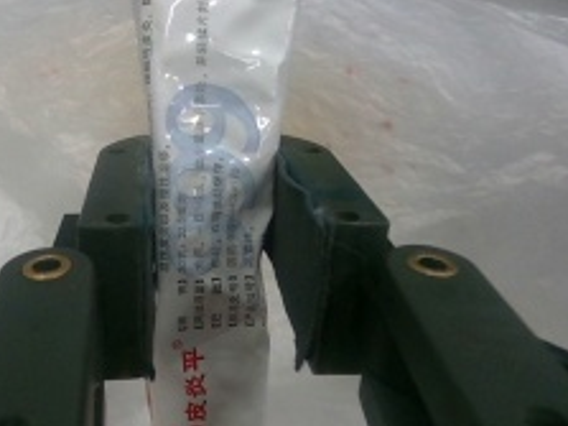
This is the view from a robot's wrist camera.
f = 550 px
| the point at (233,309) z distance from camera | 0.10 m |
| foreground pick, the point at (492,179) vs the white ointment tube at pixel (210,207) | the white ointment tube at pixel (210,207) |
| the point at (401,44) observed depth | 0.30 m |
